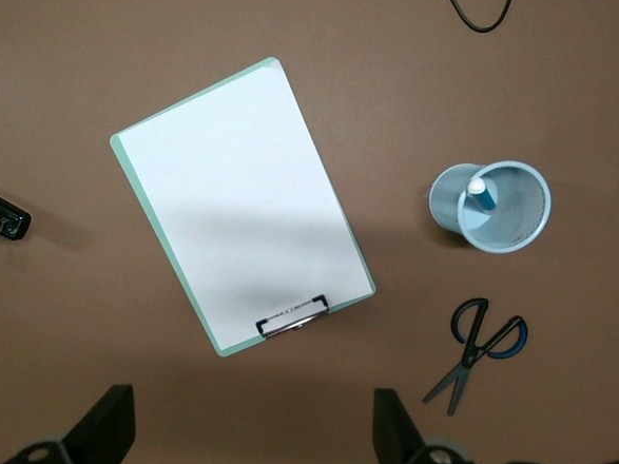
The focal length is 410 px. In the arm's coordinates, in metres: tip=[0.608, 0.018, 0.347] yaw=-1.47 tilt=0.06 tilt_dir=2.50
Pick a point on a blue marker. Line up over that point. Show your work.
Blue marker: at (477, 189)
Spot straight below the gripper: (284, 253)
Gap right in the picture ≈ 0.181 m
Gap up in the picture ≈ 0.078 m
Picture right, in the arm's axes = (cos(yaw), sin(yaw)) = (cos(-1.47), sin(-1.47)) = (0.101, -0.995)
Picture up, in the arm's axes = (-sin(yaw), cos(yaw)) = (0.995, 0.101)
Move = gap right × picture right + gap up × picture up = 0.181 × (0.101, -0.995) + 0.078 × (0.995, 0.101) = (0.096, -0.172) m
Target = tip + move = (0.608, 0.018) + (0.096, -0.172) = (0.704, -0.154) m
Length of the move = √(0.096² + (-0.172)²) = 0.197 m
Lined up before the move (within 0.02 m)? 0.197 ≥ 0.02, so no
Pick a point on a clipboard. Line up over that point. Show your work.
Clipboard: at (224, 168)
Spot straight below the gripper: (284, 253)
Gap right in the picture ≈ -0.071 m
Gap up in the picture ≈ 0.105 m
Picture right, in the arm's axes = (cos(yaw), sin(yaw)) = (cos(-1.47), sin(-1.47)) = (0.101, -0.995)
Picture up, in the arm's axes = (-sin(yaw), cos(yaw)) = (0.995, 0.101)
Move = gap right × picture right + gap up × picture up = -0.071 × (0.101, -0.995) + 0.105 × (0.995, 0.101) = (0.097, 0.081) m
Target = tip + move = (0.608, 0.018) + (0.097, 0.081) = (0.705, 0.099) m
Length of the move = √(0.097² + 0.081²) = 0.126 m
Lined up before the move (within 0.02 m)? 0.126 ≥ 0.02, so no
